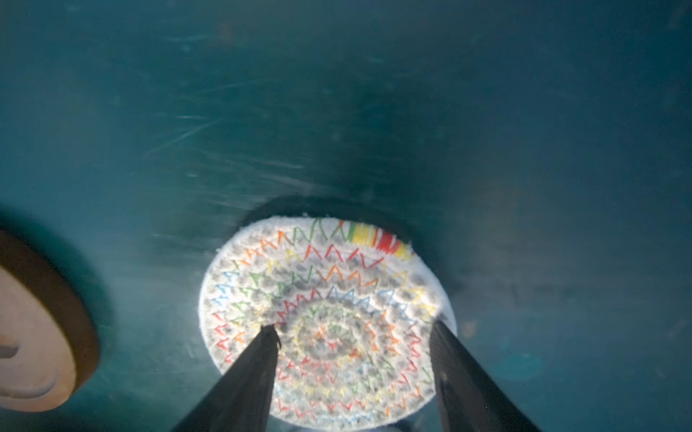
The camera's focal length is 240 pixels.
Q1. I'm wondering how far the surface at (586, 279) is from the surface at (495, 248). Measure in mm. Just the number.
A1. 34

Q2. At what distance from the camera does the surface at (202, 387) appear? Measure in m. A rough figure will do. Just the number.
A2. 0.13

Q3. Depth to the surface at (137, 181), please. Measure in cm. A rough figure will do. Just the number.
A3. 9

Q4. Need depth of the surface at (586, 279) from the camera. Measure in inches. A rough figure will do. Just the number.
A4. 3

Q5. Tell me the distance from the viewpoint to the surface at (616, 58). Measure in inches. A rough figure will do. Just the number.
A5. 3

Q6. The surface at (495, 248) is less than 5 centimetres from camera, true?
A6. No.

